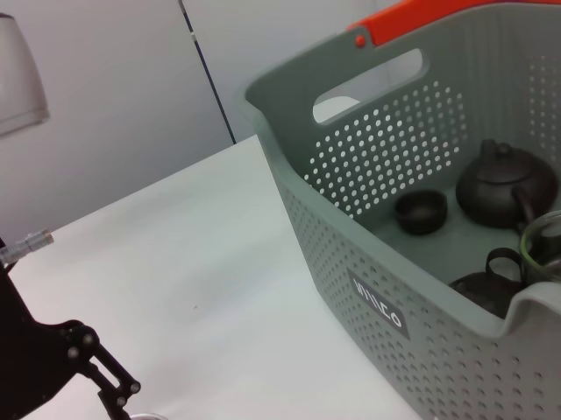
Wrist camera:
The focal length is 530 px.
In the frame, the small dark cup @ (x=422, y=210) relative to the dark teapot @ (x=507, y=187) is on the left.
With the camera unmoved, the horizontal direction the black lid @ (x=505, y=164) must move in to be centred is left.
